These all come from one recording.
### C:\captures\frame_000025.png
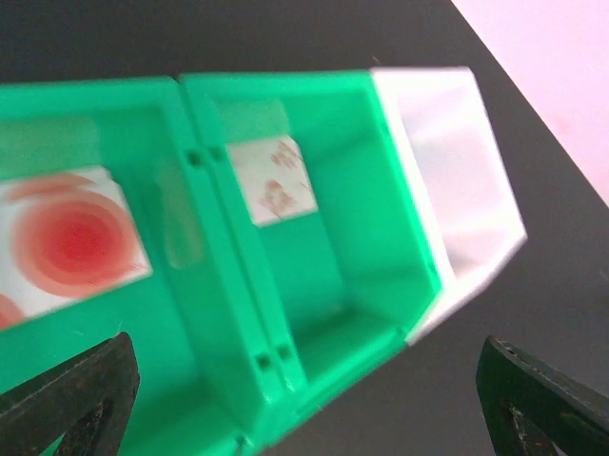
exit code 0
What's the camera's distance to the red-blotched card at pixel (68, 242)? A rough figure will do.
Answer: 182 mm
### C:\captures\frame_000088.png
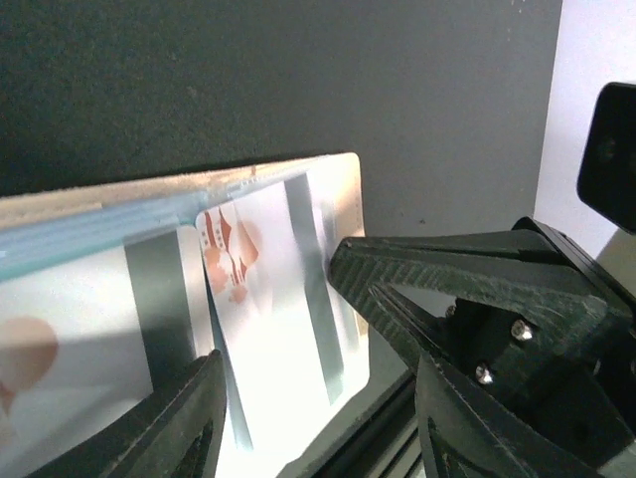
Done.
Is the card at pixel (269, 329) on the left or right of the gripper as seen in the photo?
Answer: Left
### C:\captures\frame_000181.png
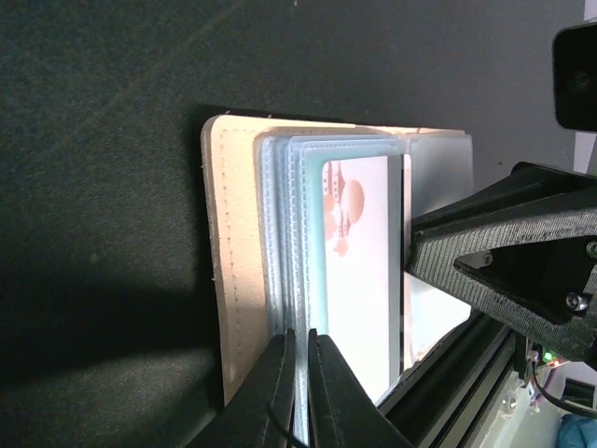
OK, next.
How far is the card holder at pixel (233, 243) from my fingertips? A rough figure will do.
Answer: 35 mm
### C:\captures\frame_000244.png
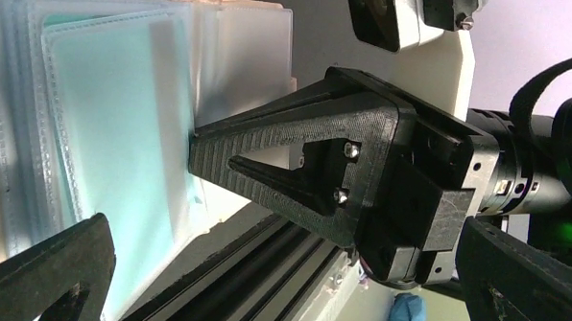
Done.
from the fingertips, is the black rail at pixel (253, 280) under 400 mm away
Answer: Yes
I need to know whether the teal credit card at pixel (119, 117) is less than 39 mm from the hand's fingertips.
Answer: No
